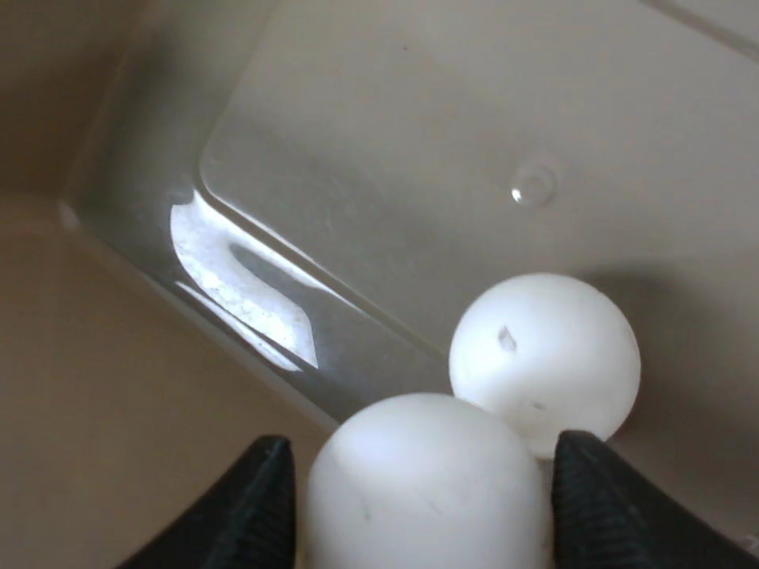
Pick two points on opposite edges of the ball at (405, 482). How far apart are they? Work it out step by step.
Physical size ≈ 3.5 cm
Endpoints: (308, 482), (542, 482)
Apparent size = 542 - 308 = 234 px
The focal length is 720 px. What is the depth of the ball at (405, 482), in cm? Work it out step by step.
Depth = focal length × physical size / apparent size = 720 × 3.5 / 234 = 10.8 cm
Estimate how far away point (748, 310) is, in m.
0.158
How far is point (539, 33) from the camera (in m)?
0.169
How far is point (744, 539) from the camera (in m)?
0.161
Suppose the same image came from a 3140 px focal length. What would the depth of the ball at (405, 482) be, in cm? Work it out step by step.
Depth = focal length × physical size / apparent size = 3140 × 3.5 / 234 = 47.0 cm
